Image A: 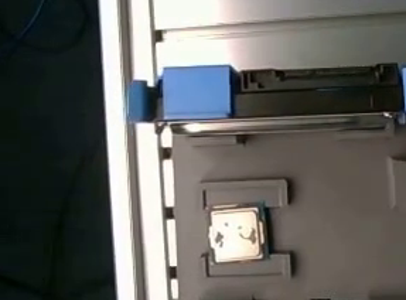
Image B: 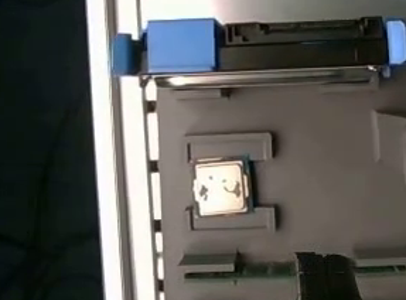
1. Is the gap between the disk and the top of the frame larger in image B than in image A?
no
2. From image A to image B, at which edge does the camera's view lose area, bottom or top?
top
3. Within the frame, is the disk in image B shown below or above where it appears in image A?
above
